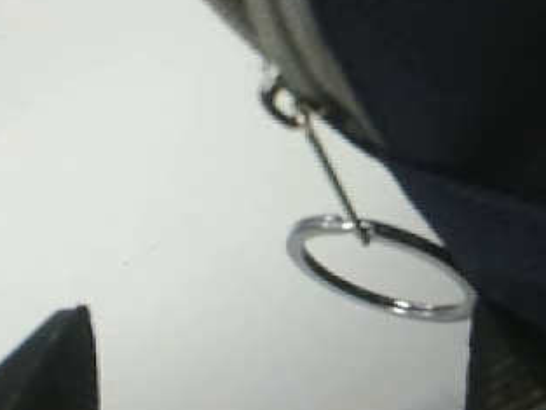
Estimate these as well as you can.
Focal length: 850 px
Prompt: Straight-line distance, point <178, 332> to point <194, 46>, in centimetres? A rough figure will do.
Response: Around 11 centimetres

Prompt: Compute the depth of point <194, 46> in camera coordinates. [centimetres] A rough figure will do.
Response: Around 30 centimetres

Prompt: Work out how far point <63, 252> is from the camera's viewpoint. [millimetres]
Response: Around 264 millimetres

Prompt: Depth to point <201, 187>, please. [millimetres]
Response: Around 257 millimetres

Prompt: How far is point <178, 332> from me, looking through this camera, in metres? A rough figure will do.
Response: Around 0.23 metres

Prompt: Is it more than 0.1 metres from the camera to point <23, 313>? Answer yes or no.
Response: Yes

